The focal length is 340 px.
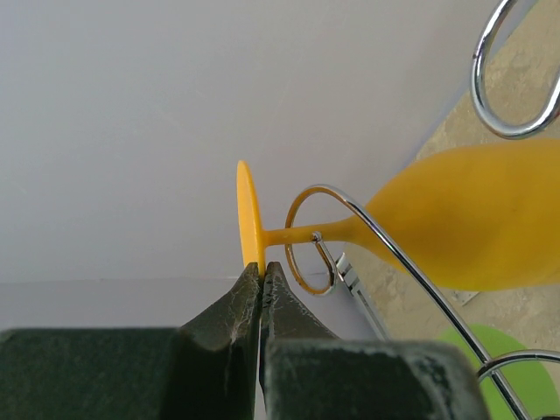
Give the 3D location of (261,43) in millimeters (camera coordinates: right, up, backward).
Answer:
(-23, 165, -330)

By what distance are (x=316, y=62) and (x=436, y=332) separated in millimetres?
381

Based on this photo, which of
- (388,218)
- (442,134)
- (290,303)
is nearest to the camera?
(290,303)

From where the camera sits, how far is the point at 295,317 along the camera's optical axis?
87 millimetres

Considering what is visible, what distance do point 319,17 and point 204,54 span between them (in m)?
0.119

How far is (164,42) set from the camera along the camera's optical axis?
0.301m

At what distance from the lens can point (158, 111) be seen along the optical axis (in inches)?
13.45

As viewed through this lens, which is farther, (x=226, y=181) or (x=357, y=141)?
(x=357, y=141)

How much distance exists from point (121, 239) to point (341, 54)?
13.58 inches

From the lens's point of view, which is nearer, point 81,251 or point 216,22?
point 216,22

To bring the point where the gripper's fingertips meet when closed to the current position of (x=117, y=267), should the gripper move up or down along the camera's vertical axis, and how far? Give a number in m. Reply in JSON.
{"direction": "down", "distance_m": 0.049}

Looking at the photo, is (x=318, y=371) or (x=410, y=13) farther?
(x=410, y=13)

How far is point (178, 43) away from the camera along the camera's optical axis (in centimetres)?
30.5

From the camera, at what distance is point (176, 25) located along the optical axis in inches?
11.61

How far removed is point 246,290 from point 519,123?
0.418 meters

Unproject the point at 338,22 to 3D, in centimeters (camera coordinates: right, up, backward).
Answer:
(5.4, 19.2, -33.9)

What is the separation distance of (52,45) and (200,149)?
0.160m

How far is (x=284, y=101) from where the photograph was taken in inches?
15.07

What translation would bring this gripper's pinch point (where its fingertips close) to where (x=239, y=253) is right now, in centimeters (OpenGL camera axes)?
(-6.3, -3.9, -38.9)

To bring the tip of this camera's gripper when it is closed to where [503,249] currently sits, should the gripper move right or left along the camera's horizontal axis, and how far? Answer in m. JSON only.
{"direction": "right", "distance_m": 0.103}

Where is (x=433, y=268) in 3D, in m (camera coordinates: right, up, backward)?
(0.067, -0.025, -0.152)

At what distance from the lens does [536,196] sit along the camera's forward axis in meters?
0.146

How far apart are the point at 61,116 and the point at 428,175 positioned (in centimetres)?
32.3

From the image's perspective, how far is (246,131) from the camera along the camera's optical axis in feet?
1.287

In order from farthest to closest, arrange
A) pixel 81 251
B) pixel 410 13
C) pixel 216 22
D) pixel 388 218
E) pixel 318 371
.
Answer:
pixel 81 251 → pixel 410 13 → pixel 216 22 → pixel 388 218 → pixel 318 371

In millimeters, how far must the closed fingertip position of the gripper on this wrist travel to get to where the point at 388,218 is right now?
60

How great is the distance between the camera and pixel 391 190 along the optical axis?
0.532 feet
